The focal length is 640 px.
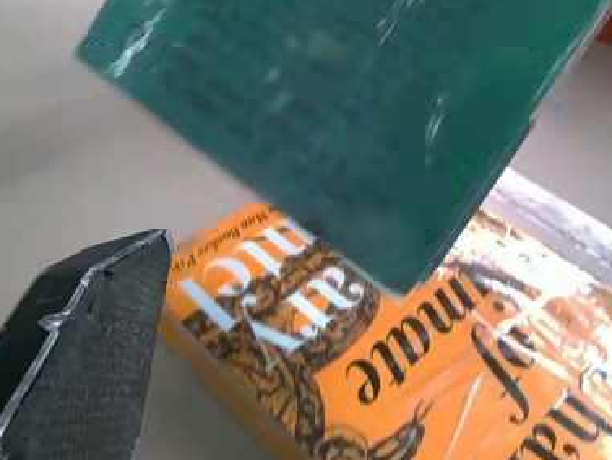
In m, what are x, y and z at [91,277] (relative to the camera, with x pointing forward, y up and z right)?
(0.079, -0.006, -0.026)

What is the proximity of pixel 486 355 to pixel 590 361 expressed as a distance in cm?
3.9

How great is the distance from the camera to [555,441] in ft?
0.730

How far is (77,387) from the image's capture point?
72 millimetres

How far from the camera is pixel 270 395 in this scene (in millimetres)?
238

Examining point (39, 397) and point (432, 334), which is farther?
point (432, 334)

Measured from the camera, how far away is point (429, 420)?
23.0 cm

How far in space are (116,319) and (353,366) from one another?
0.171m

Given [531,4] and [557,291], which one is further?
[557,291]

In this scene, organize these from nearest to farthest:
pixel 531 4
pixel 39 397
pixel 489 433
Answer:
1. pixel 39 397
2. pixel 531 4
3. pixel 489 433

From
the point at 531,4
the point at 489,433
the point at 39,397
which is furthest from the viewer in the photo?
the point at 489,433

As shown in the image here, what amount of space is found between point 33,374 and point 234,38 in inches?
6.37

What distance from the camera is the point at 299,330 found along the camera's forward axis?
25.5cm

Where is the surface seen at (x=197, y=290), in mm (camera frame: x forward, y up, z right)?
(268, -24, -44)

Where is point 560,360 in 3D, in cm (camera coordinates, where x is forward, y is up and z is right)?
(24.3, -4.9, 9.7)

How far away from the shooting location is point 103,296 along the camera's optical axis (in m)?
0.080

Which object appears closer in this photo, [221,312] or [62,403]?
[62,403]

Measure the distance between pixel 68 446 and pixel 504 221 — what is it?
9.98 inches

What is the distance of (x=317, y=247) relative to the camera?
0.928 feet

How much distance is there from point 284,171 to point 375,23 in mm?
53

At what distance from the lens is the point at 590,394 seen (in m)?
0.234

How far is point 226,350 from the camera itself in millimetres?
250

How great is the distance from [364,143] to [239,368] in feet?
0.338
